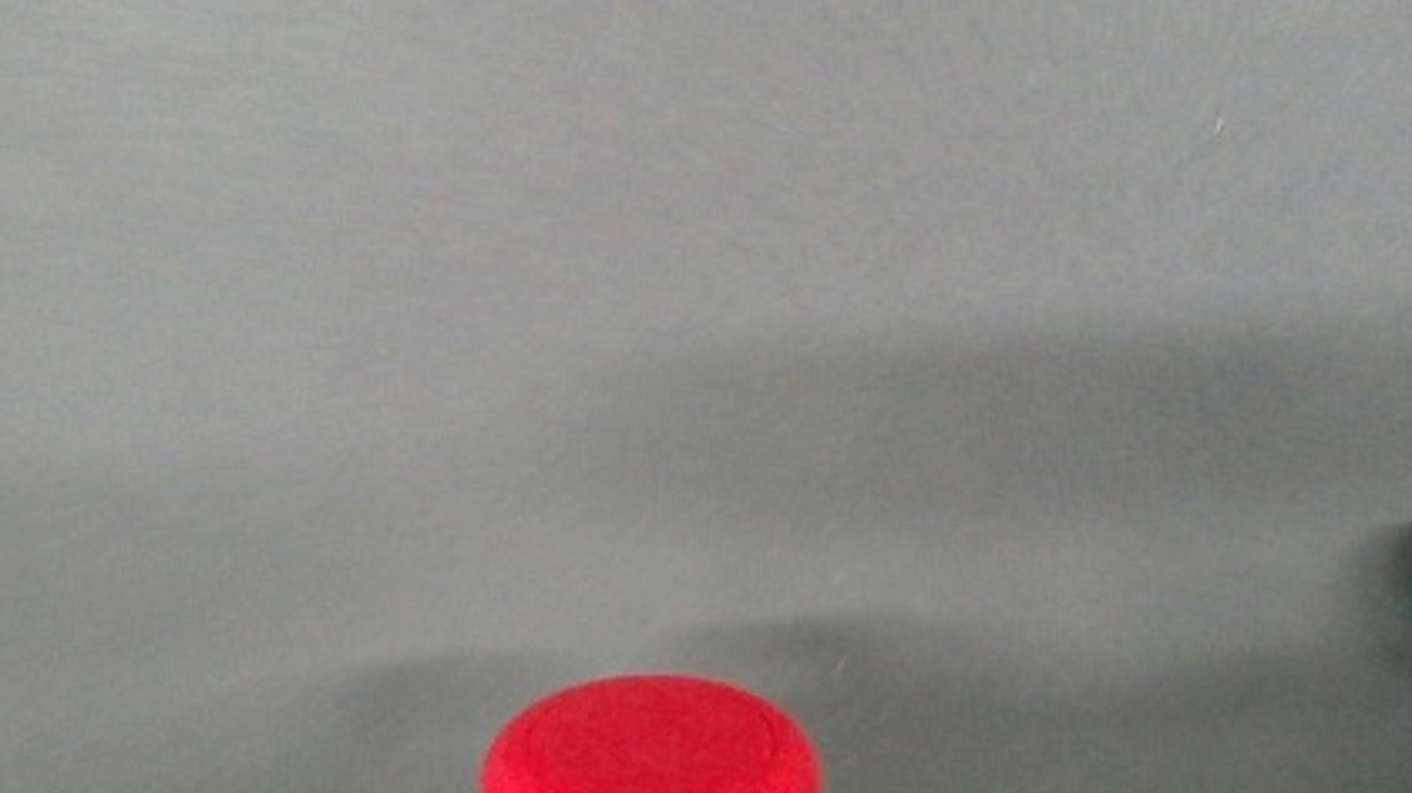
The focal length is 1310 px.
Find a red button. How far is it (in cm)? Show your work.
Location: (637, 777)
Opposite edges: (482, 779), (818, 779)
Apparent size = 818 − 482 = 336 px
Physical size ≈ 3.8 cm
Depth = focal length × physical size ÷ apparent size = 1310 × 3.8 ÷ 336 = 14.8 cm
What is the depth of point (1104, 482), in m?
0.215
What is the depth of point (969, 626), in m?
0.220
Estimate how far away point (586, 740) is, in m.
0.153
